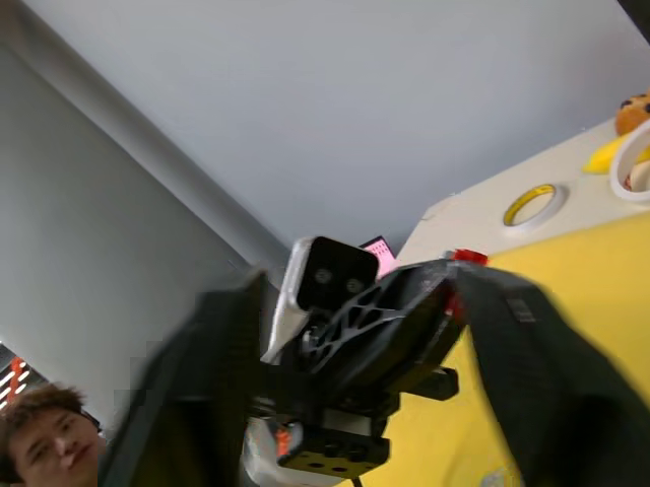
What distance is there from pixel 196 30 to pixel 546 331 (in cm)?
99.8

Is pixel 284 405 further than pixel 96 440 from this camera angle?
No

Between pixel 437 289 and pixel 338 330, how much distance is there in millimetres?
51

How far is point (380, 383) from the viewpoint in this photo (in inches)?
5.04

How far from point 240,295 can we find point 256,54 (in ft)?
2.872

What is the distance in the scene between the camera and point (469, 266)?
0.094m

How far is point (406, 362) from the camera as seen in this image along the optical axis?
0.381ft

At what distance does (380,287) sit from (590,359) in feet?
0.213

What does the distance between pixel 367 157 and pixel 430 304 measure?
0.823 m

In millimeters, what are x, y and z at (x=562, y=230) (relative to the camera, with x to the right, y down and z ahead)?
(276, -10, 462)

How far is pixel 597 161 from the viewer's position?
1.622ft

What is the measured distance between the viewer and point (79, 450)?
77.5cm

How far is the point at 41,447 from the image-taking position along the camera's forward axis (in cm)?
75.8

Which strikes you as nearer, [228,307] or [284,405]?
[228,307]

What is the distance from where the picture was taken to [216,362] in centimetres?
6.8

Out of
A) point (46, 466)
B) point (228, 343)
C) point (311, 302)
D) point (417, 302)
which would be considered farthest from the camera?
point (46, 466)

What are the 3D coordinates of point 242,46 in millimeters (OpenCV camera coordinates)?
(-179, -415, 850)

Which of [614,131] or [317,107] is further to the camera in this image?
[317,107]

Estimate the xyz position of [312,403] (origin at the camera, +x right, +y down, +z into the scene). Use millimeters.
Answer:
(-5, 58, 140)

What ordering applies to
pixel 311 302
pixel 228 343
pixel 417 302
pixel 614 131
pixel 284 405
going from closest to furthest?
pixel 228 343 < pixel 417 302 < pixel 284 405 < pixel 311 302 < pixel 614 131

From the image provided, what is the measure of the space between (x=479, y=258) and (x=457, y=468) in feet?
0.972

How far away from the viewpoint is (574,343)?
0.069 metres

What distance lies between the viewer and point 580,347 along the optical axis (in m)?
0.068
